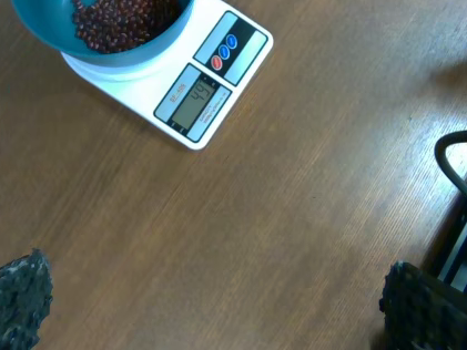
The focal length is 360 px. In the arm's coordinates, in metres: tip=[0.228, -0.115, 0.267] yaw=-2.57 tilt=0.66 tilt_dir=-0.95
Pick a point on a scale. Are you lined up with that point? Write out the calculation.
Scale: pixel (182, 89)
Spot straight below the gripper: (232, 238)
Offset right in the image ≈ -0.053 m
Offset up in the image ≈ 0.153 m
Image right, in the arm's axes = (cos(yaw), sin(yaw)) = (cos(-2.57), sin(-2.57)) = (-0.841, -0.541)
Image up, in the arm's axes = (-sin(yaw), cos(yaw)) = (0.541, -0.841)
Move = offset right × image right + offset up × image up = -0.053 × (-0.841, -0.541) + 0.153 × (0.541, -0.841) = (0.127, -0.100) m
New position = tip + move = (0.228, -0.115) + (0.127, -0.100) = (0.355, -0.215) m
Length of the move = √(0.127² + (-0.100)²) = 0.162 m
Lined up (within 0.02 m)? 0.162 ≥ 0.02, so no
